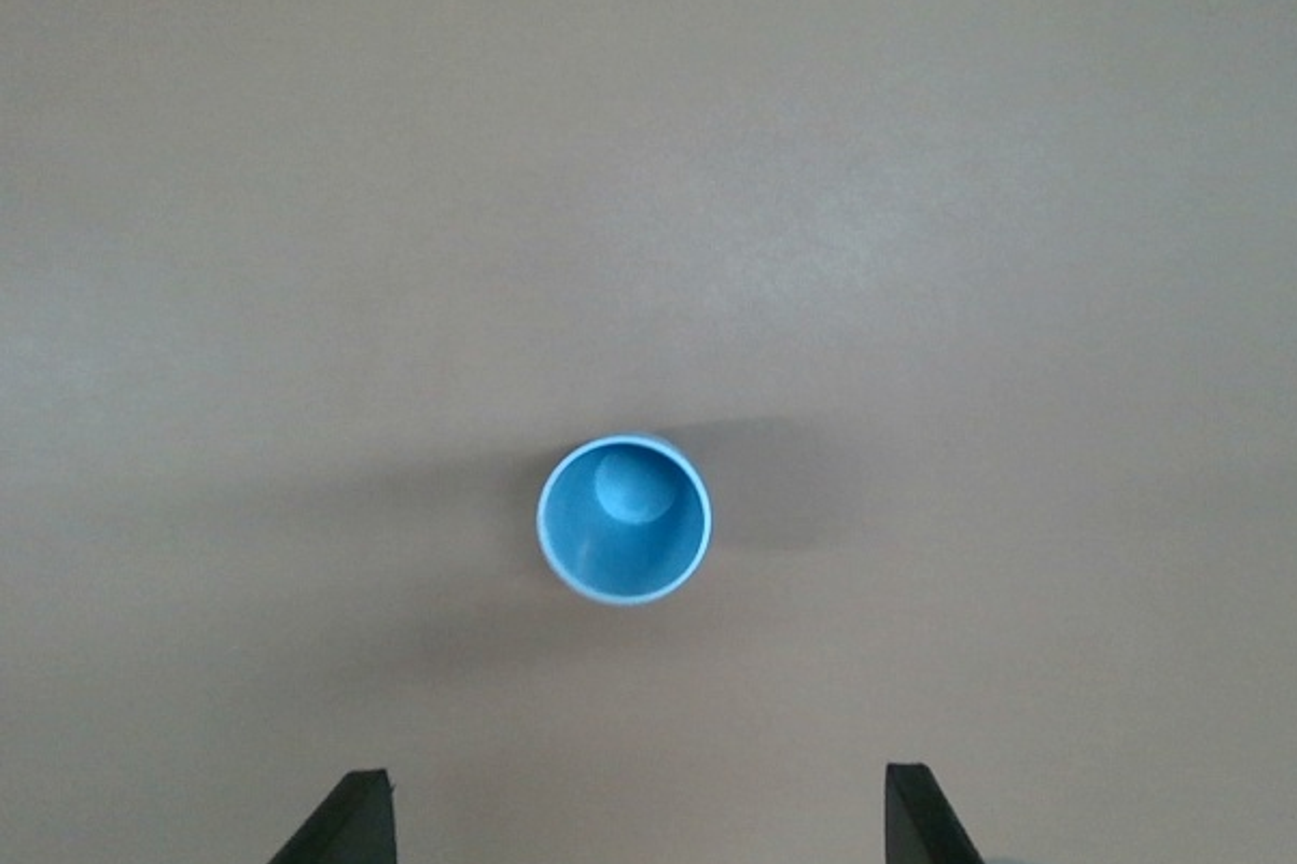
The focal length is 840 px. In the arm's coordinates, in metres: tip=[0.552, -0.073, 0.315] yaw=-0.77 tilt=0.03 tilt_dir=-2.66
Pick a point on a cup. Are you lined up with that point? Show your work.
Cup: pixel (625, 516)
Where the gripper would land: (675, 502)
Error right in the picture: about -0.029 m
Error up in the picture: about -0.009 m
Picture right, in the arm's axes = (cos(yaw), sin(yaw)) = (cos(-0.77), sin(-0.77)) = (0.718, -0.696)
Picture up, in the arm's axes = (-sin(yaw), cos(yaw)) = (0.696, 0.718)
Move = error right * picture right + error up * picture up = -0.029 * (0.718, -0.696) + (-0.009) * (0.696, 0.718) = (-0.027, 0.014) m
Target = tip + move = (0.552, -0.073) + (-0.027, 0.014) = (0.525, -0.059) m
Length of the move = sqrt((-0.027)^2 + 0.014^2) = 0.030 m
Lined up (within 0.02 m)? 0.030 >= 0.02, so no
